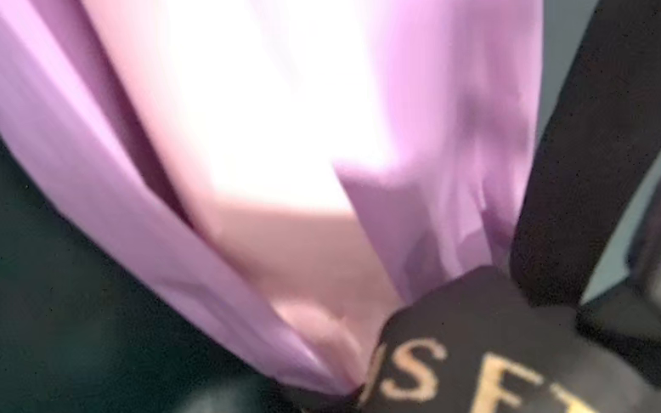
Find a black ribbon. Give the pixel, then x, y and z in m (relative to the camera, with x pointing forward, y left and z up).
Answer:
(500,394), at (0.072, -0.022, -0.023)

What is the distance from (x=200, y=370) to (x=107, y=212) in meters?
0.053

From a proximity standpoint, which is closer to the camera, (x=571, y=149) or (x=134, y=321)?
(x=571, y=149)

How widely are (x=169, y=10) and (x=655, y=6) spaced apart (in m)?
0.071

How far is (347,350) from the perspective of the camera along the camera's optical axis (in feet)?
0.386

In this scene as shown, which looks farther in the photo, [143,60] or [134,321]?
[134,321]

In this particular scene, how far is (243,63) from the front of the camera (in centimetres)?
9.3

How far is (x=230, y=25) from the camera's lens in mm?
91

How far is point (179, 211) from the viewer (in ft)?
0.340

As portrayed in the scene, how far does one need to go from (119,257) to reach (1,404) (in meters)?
0.041

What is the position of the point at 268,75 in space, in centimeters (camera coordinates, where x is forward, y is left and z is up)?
(9.4, 1.0, 1.9)

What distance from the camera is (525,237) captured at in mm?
101

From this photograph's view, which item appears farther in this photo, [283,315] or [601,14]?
[283,315]

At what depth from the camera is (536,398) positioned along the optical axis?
71 mm

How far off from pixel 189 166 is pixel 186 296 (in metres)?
0.029

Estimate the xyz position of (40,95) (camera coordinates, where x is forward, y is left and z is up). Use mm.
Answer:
(95, 47, 16)

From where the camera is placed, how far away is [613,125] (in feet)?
0.299

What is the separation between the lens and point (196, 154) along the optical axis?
3.80 inches
